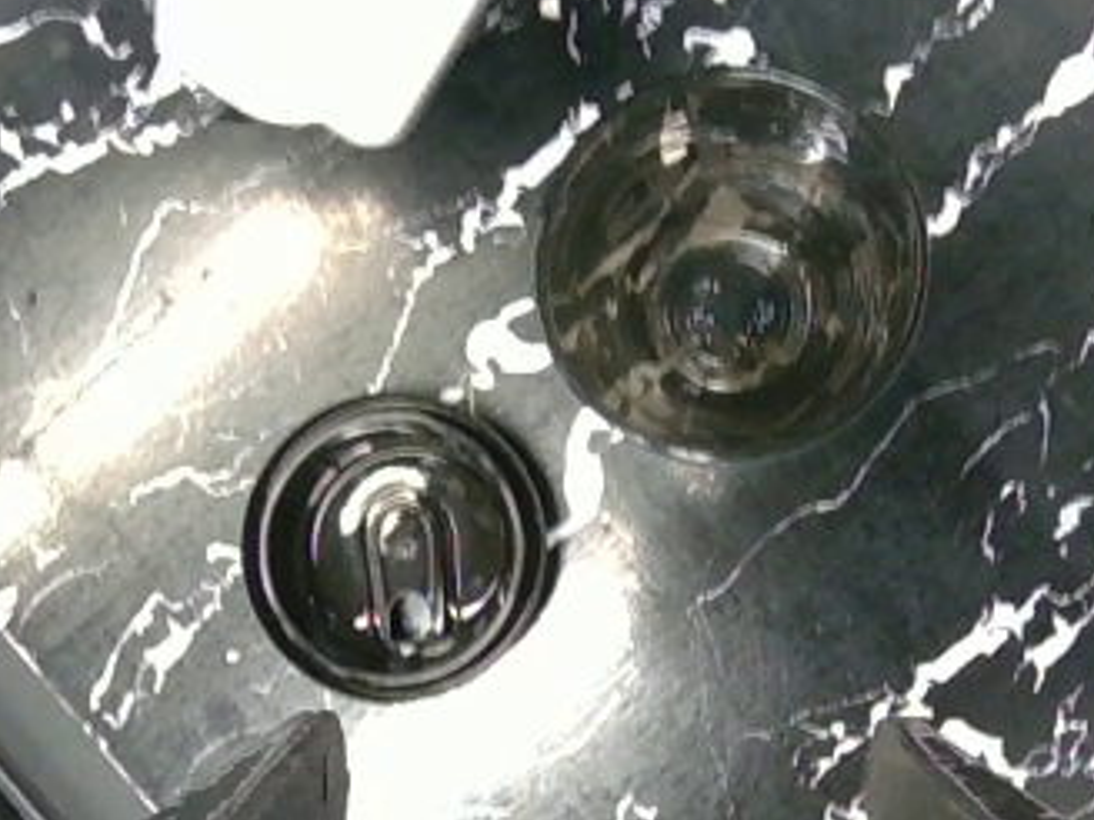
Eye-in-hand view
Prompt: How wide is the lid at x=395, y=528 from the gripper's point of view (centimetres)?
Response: 8.9 centimeters

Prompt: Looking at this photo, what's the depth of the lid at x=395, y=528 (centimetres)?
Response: 39.3 centimeters

